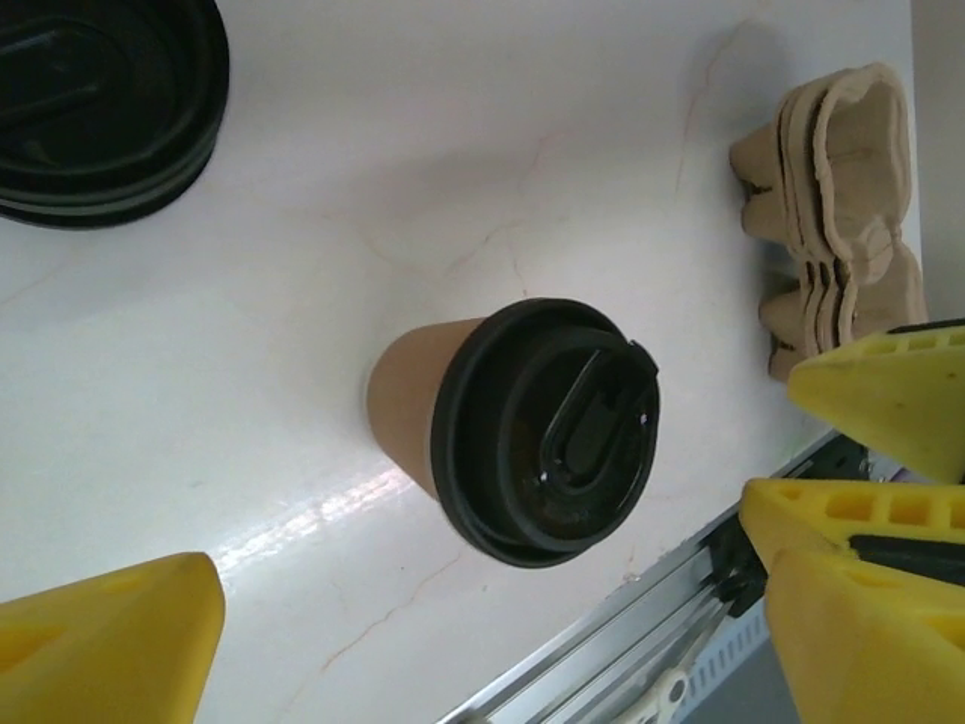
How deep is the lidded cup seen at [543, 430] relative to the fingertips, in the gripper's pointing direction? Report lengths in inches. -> 3.3 in
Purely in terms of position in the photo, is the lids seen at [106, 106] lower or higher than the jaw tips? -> Higher
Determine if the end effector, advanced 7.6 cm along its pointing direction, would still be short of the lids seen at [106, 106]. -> Yes
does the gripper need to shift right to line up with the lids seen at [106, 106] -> No
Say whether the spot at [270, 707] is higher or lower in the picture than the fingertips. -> Lower
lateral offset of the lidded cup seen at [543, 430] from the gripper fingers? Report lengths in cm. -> Right: 1.6 cm
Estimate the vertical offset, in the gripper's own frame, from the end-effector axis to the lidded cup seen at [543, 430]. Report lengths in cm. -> Down: 2.4 cm
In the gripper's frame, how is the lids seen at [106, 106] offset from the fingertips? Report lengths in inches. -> Left: 4.3 in, up: 2.6 in, forward: 4.3 in
